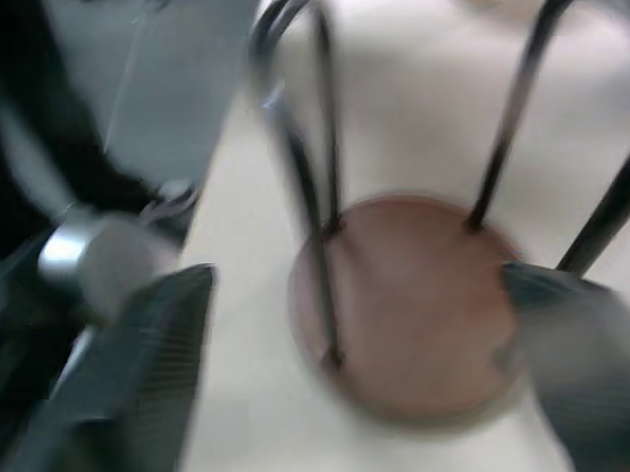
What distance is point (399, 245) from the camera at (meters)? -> 0.202 m
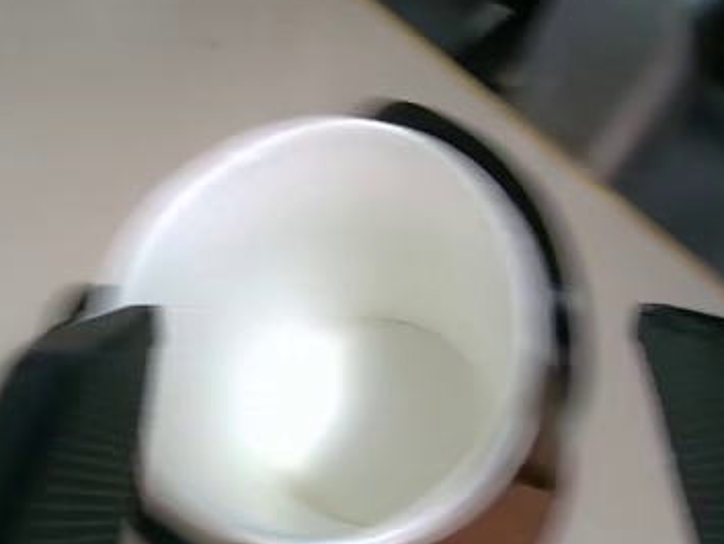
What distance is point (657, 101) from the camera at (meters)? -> 0.429 m
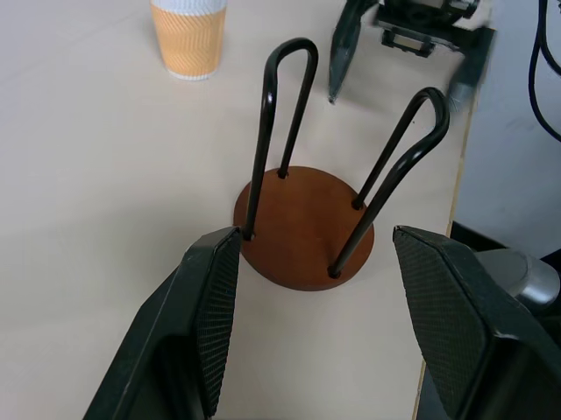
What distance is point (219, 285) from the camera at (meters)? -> 0.076 m
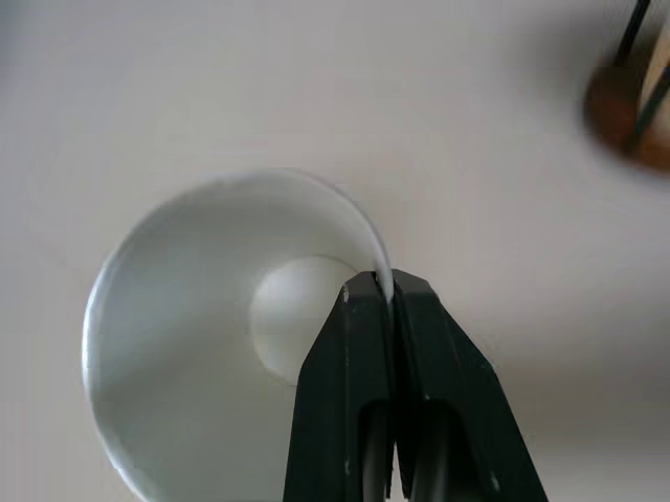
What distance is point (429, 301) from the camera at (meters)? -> 0.074 m
